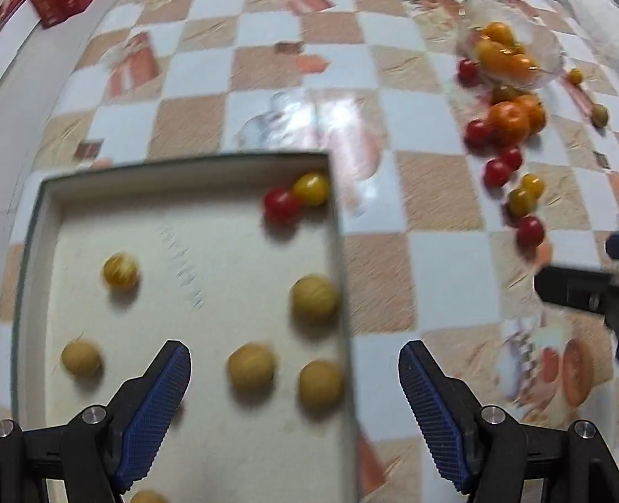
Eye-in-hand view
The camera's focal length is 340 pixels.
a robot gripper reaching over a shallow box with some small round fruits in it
Between the shallow box at (38, 276) and pixel (511, 195), which is further from where the shot was taken? -> pixel (511, 195)
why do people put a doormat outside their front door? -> so people can wipe the dirt off their shoes before coming in.
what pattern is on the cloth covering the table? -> checkered
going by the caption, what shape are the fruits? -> round
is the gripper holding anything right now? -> no, its jaws are open and there's nothing gripped between them.
